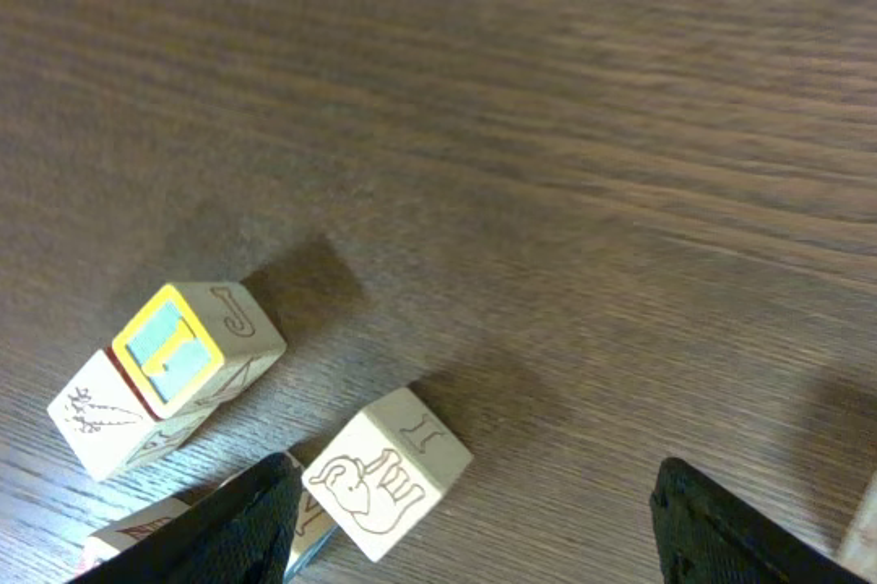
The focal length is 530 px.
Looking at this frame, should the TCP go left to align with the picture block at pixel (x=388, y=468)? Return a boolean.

True

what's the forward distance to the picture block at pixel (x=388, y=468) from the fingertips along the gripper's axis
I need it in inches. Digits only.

1.2

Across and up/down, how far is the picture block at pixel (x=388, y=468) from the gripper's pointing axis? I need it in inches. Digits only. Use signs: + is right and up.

[-0.8, -1.0]

